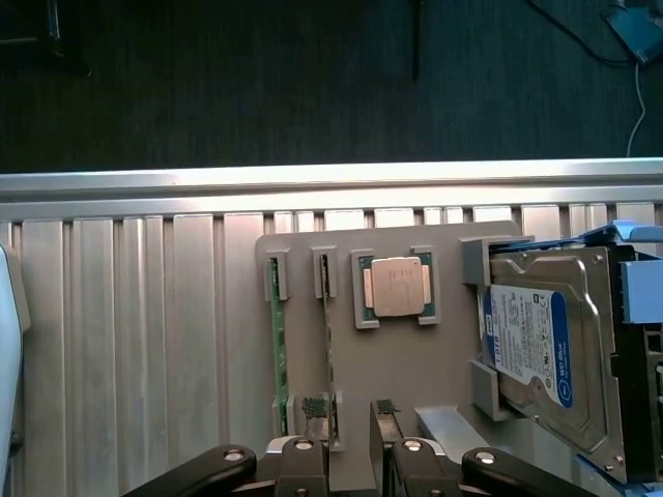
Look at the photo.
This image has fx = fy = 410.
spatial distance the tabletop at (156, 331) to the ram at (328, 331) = 136 millimeters
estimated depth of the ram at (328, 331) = 305 millimeters
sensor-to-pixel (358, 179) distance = 327 millimeters
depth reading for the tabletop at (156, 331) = 319 millimeters
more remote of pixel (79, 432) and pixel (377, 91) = pixel (377, 91)
